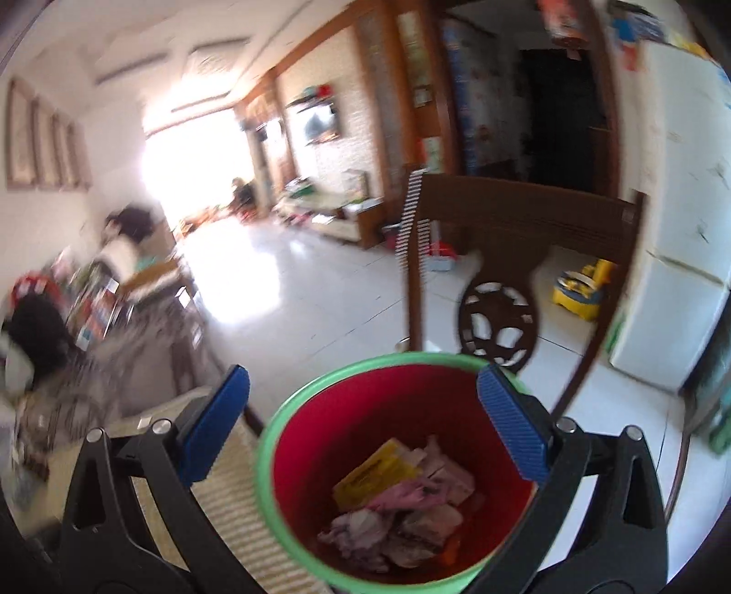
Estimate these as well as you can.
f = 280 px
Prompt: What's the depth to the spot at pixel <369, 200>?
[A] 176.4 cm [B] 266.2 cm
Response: B

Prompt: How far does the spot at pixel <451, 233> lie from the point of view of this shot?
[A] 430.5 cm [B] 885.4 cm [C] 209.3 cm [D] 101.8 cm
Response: C

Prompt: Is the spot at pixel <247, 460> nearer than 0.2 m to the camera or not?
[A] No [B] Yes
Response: A

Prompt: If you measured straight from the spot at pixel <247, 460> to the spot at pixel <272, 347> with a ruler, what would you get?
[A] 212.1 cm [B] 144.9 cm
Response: B

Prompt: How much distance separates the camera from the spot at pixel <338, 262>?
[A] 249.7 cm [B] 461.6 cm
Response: A

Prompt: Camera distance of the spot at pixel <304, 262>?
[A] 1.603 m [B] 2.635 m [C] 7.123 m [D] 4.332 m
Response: B

